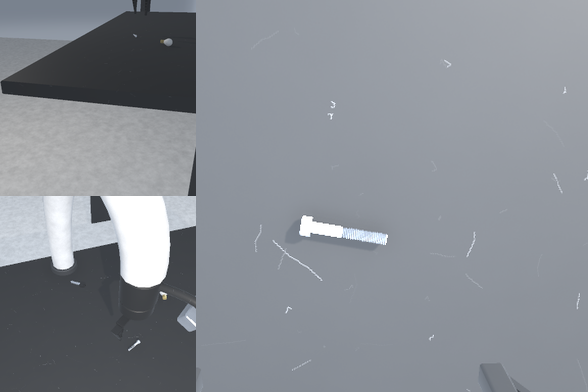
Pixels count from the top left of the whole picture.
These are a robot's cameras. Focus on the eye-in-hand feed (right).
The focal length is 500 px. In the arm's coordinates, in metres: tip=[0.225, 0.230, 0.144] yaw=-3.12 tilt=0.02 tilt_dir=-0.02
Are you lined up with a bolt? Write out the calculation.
Bolt: pixel (339, 232)
Where the gripper would land: (340, 266)
Offset right in the picture ≈ 0.000 m
Offset up in the picture ≈ 0.018 m
Picture right, in the arm's axes = (cos(yaw), sin(yaw)) = (cos(-3.12), sin(-3.12)) = (-1.000, -0.022)
Picture up, in the arm's axes = (-sin(yaw), cos(yaw)) = (0.022, -1.000)
Move = offset right * picture right + offset up * picture up = 0.000 * (-1.000, -0.022) + 0.018 * (0.022, -1.000) = (0.000, -0.018) m
New position = tip + move = (0.225, 0.230) + (0.000, -0.018) = (0.225, 0.212) m
Length of the move = sqrt(0.000^2 + (-0.018)^2) = 0.018 m
Lined up (within 0.02 m)? 0.018 < 0.02, so yes
